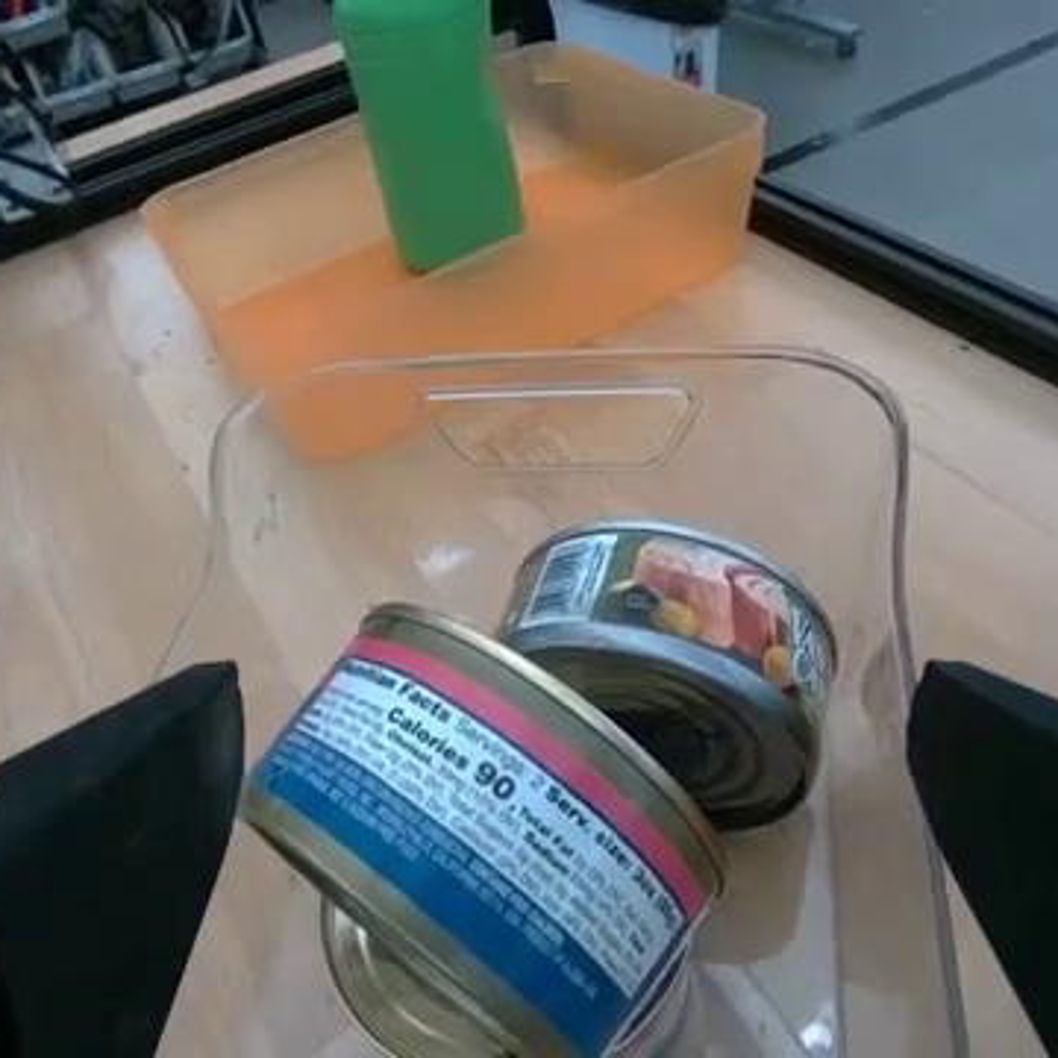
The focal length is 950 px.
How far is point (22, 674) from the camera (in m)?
0.35
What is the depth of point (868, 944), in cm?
23.0
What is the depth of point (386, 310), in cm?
37.0
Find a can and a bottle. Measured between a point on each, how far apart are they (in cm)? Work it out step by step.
Can: at (471, 812), depth ≈ 14.4 cm
Bottle: at (412, 42), depth ≈ 41.4 cm
Gap in the image plane ≈ 26.0 cm
Depth gap = 41.4 - 14.4 = 27.0 cm
Total distance = sqrt(gap in the image plane^2 + depth gap^2) = sqrt(26.0^2 + 27.0^2) = 37.5 cm
